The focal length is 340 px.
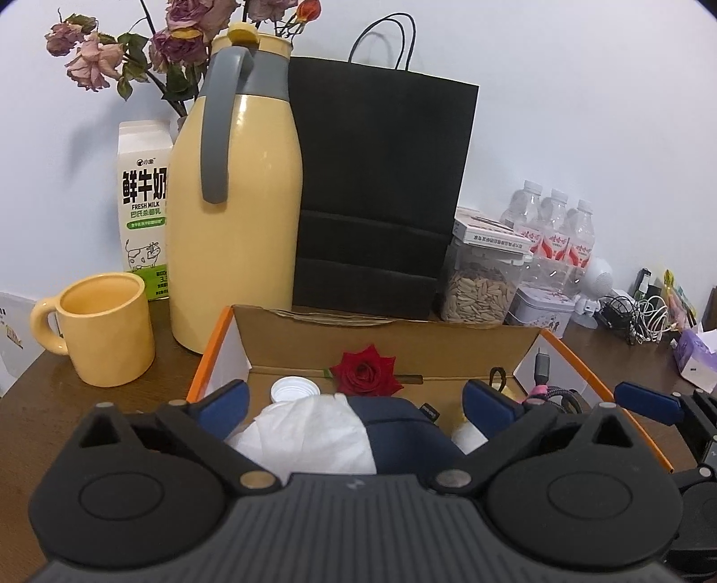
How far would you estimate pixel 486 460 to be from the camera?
64mm

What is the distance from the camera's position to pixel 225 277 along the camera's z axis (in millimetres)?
281

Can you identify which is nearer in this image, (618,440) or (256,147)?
(618,440)

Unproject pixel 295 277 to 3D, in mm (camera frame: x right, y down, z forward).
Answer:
(-79, -29, 439)

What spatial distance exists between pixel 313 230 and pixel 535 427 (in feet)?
1.24

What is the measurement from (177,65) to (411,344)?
0.45 meters

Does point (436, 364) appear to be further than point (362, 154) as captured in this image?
No

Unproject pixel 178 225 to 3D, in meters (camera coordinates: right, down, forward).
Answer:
(-0.158, -0.066, 0.264)

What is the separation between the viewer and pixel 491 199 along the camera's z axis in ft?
1.70

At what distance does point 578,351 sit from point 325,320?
1.387 ft

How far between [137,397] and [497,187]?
1.899ft

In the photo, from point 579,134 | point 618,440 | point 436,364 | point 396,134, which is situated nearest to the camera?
point 618,440

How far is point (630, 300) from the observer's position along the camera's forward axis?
53.3cm

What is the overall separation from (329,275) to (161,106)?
0.41 m

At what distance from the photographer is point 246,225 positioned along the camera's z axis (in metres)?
0.27

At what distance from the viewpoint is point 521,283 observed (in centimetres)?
50.4

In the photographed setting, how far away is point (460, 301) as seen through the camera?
1.478 feet

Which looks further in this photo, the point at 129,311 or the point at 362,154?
the point at 362,154

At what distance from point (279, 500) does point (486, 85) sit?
1.917ft

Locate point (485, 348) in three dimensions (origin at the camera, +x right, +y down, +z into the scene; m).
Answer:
(0.135, 0.051, 0.330)

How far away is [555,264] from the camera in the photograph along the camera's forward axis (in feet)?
1.67

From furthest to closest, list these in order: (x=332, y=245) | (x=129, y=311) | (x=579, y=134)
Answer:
(x=579, y=134) → (x=332, y=245) → (x=129, y=311)

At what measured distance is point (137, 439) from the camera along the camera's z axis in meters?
0.07
